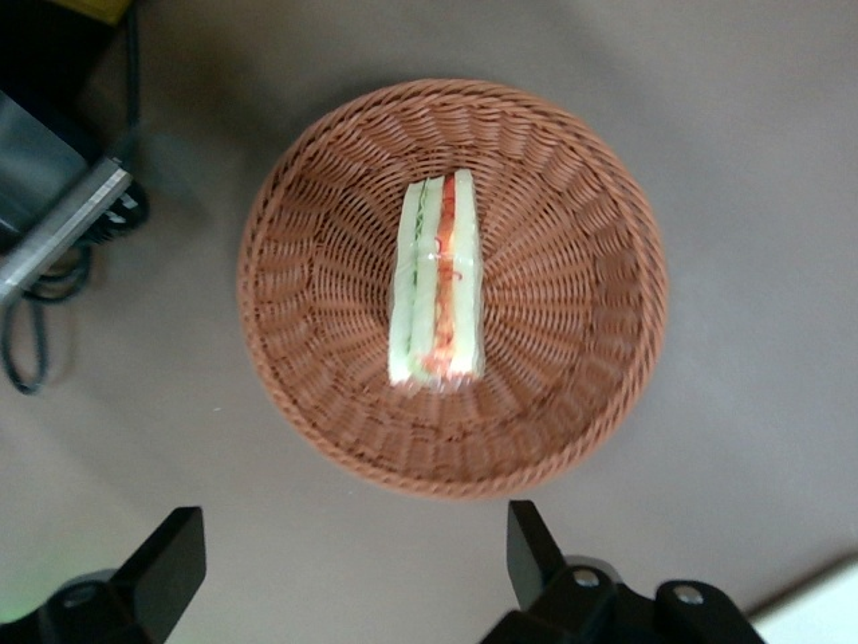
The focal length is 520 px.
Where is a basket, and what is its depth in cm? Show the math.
Pixel: (575, 336)
Edge pixels: (300, 136), (603, 439)
Apparent size = sqrt((603 - 300)^2 + (439 - 136)^2) = 429 px
Actual size ≈ 28.9 cm
Distance = focal length * actual size / apparent size = 520 * 28.9 / 429 = 35.0 cm
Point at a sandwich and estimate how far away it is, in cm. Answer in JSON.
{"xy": [439, 285], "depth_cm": 30.5}
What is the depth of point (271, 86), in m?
0.379
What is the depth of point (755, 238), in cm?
37.0
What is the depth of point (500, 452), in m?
0.398
